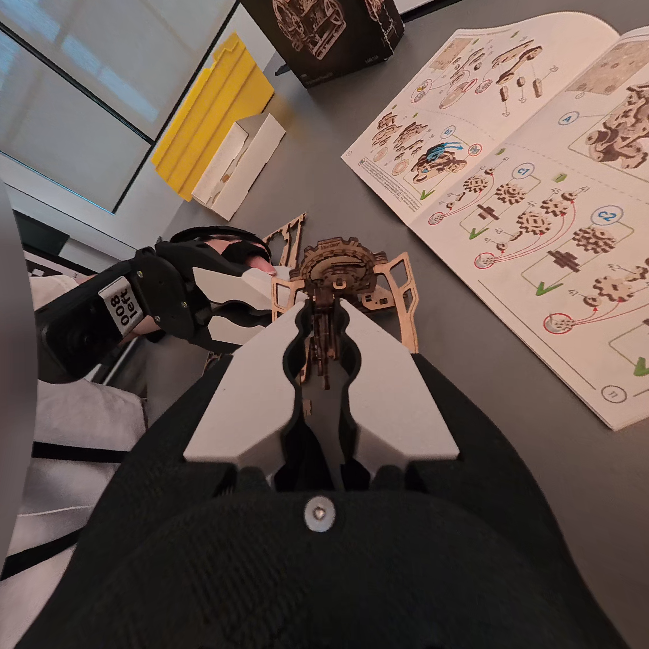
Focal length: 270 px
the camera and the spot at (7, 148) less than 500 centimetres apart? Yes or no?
Yes

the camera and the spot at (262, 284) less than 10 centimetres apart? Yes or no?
No

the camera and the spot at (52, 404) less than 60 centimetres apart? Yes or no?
Yes

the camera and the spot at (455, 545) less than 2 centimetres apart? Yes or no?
No

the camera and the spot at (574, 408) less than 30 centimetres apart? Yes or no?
Yes

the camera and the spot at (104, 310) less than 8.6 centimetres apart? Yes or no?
No

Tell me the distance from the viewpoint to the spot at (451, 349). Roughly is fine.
14 centimetres

